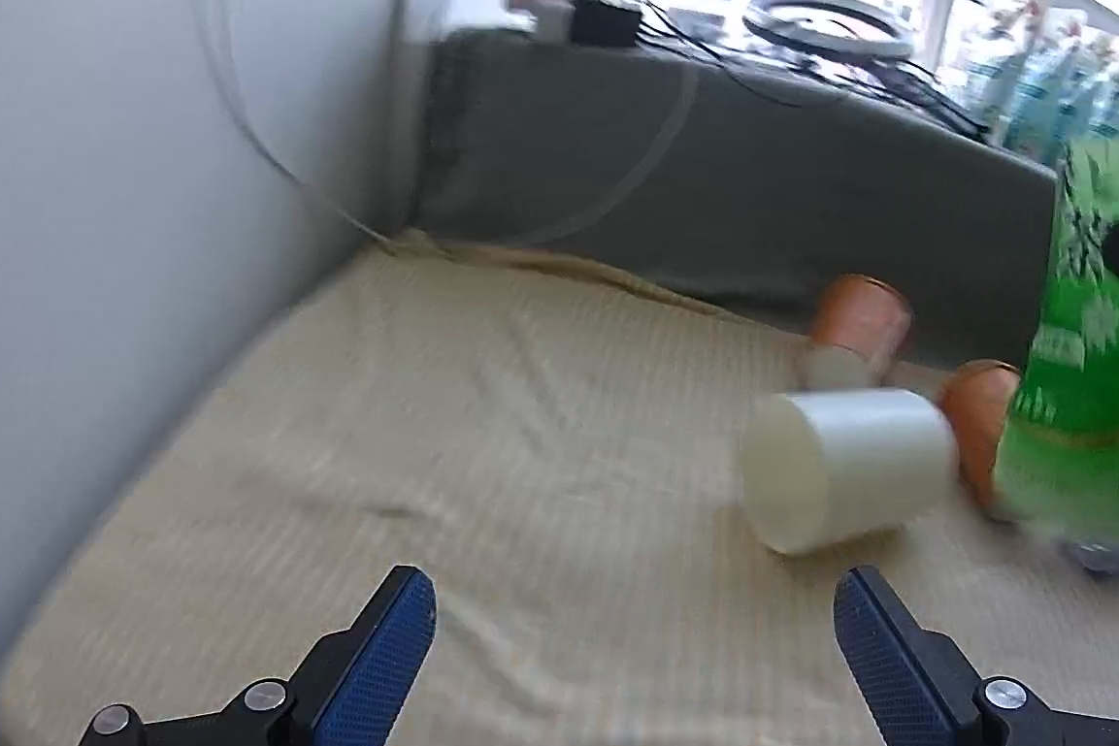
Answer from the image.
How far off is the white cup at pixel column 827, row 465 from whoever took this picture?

Roughly 9.2 inches.

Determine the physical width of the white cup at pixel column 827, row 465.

I'd put it at 2.6 inches.

